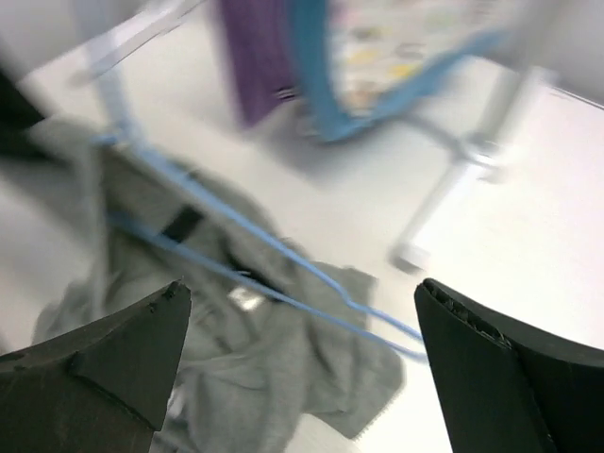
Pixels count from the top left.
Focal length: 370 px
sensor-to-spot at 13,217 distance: 425 mm
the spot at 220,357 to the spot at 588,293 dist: 360 mm
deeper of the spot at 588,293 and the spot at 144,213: the spot at 588,293
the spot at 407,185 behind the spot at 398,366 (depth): 118 mm
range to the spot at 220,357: 284 mm
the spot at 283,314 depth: 288 mm
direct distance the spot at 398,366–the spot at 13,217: 452 mm
